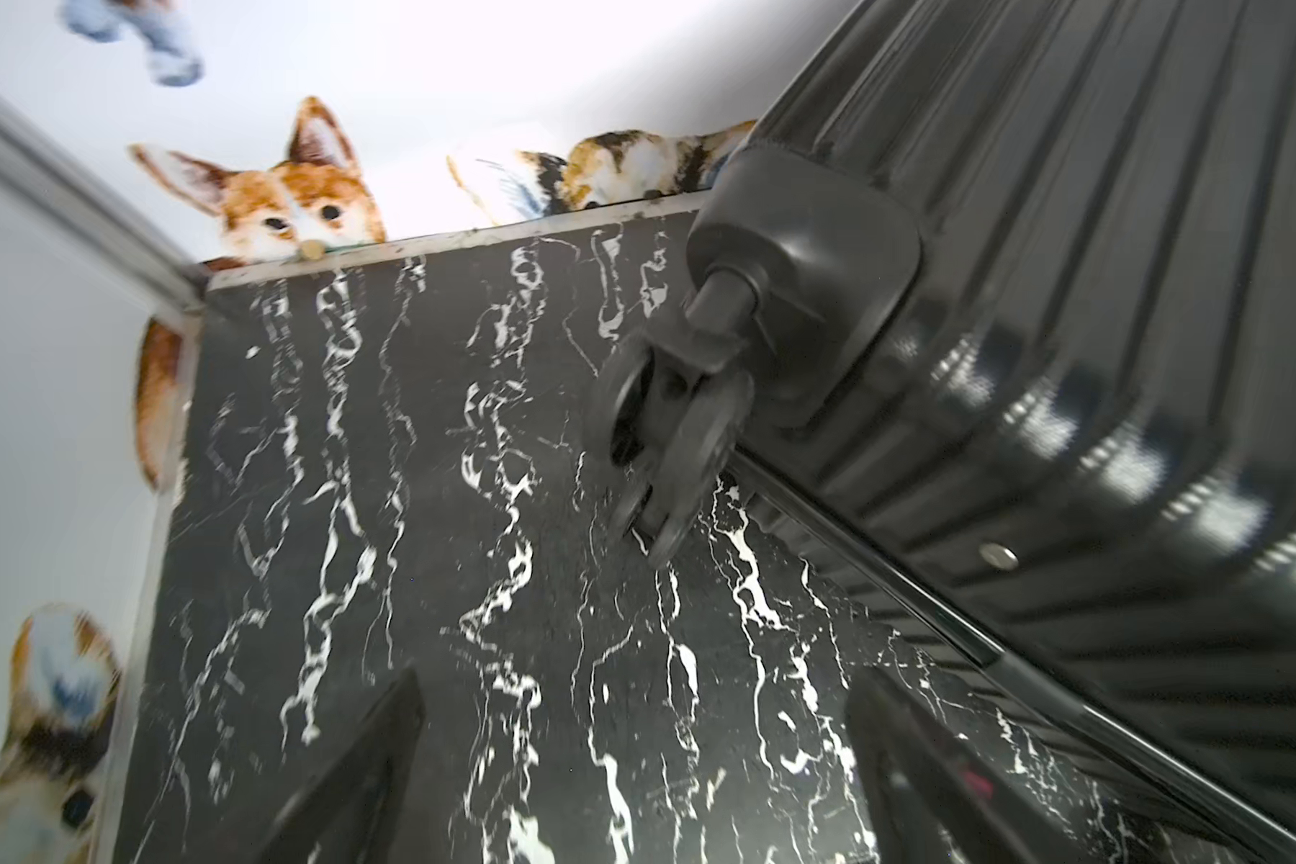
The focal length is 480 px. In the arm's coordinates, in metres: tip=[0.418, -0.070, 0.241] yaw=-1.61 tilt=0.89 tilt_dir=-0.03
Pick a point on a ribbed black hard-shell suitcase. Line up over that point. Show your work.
Ribbed black hard-shell suitcase: pixel (1083, 261)
Going straight down, the gripper lands at: (643, 669)
Offset right in the picture ≈ 0.123 m
Offset up in the picture ≈ 0.101 m
Picture right, in the arm's axes = (cos(yaw), sin(yaw)) = (cos(-1.61), sin(-1.61)) = (-0.039, -0.999)
Picture up, in the arm's axes = (-sin(yaw), cos(yaw)) = (0.999, -0.039)
Move = offset right × picture right + offset up × picture up = 0.123 × (-0.039, -0.999) + 0.101 × (0.999, -0.039) = (0.096, -0.127) m
New position = tip + move = (0.418, -0.070) + (0.096, -0.127) = (0.514, -0.197) m
Distance to move = √(0.096² + (-0.127)²) = 0.159 m
Already lined up (within 0.02 m)? 0.159 ≥ 0.02, so no
